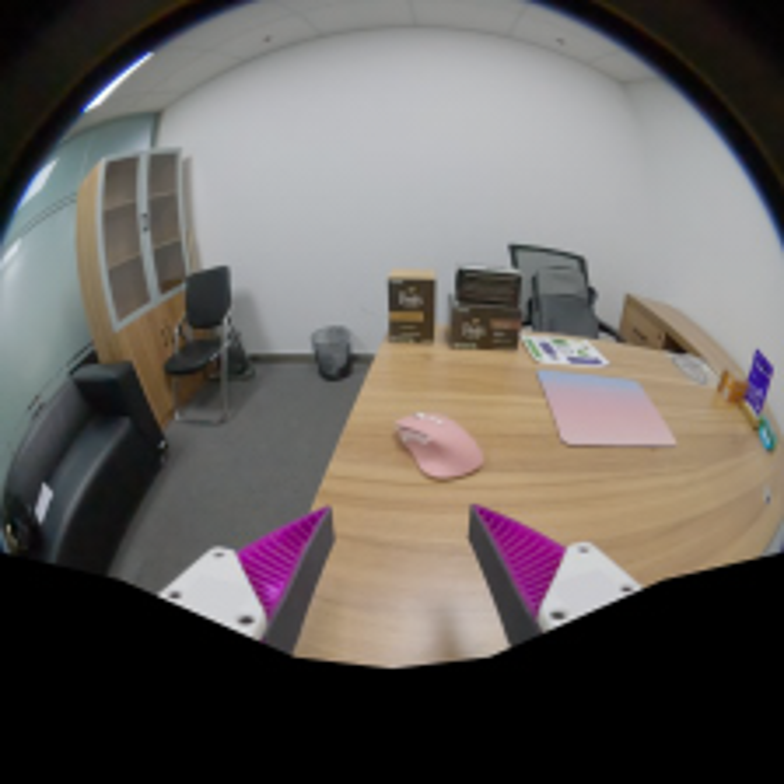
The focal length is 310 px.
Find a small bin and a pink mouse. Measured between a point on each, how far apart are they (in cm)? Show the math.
Small bin: pixel (334, 351), depth ~ 180.2 cm
Pink mouse: pixel (439, 446), depth ~ 37.9 cm
Difference in the image plane ~ 50.9 cm
Depth difference = 180.2 - 37.9 = 142.3 cm
Total distance = sqrt(difference in the image plane**2 + depth difference**2) = sqrt(50.9**2 + 142.3**2) = 151.1 cm
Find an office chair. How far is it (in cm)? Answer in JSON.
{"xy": [551, 281], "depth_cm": 117.6}
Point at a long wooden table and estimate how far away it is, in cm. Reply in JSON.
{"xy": [526, 474], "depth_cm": 34.6}
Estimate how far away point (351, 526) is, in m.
0.30
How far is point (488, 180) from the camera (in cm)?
134.0
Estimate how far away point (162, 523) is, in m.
0.96
